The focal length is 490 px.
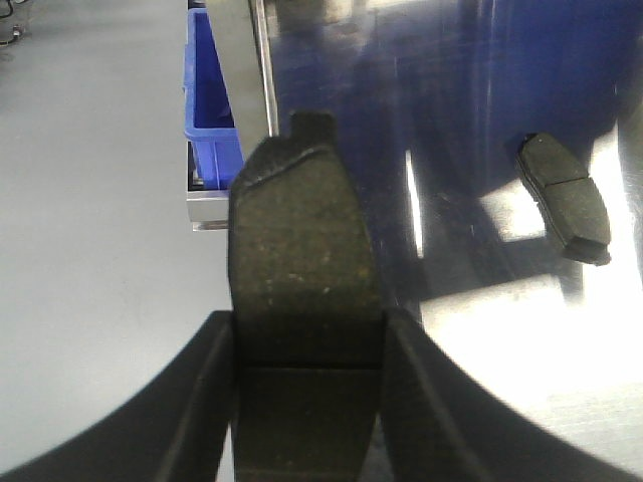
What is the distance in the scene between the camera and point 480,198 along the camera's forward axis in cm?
36.4

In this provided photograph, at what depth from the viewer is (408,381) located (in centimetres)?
9.1

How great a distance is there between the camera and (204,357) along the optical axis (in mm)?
94

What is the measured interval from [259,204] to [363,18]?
1.397 feet

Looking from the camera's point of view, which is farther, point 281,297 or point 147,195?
point 147,195

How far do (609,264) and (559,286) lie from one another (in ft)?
0.129

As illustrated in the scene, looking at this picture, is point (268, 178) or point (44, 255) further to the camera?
point (44, 255)

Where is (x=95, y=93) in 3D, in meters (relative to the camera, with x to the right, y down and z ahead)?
(-0.684, -0.405, 1.622)

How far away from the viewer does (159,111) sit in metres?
1.557

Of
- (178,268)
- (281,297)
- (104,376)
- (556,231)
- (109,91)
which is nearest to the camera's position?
(281,297)

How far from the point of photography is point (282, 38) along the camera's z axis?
1.565ft

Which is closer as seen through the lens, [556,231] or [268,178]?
[268,178]

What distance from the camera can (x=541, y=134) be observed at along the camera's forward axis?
1.264 ft

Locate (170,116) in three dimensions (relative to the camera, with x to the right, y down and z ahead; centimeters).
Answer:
(-42.5, -31.6, 154.3)

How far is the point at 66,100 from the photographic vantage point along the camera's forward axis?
1.613 m

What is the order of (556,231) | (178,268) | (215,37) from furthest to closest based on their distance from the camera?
(178,268)
(215,37)
(556,231)

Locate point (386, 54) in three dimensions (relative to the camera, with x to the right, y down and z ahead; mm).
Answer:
(71, -150, 456)

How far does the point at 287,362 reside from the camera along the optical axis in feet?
0.371

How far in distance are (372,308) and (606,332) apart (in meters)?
0.264

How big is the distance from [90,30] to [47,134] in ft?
1.636

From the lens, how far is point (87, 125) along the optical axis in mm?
1546

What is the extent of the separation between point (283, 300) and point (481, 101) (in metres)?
0.360

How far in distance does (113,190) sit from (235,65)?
913 millimetres
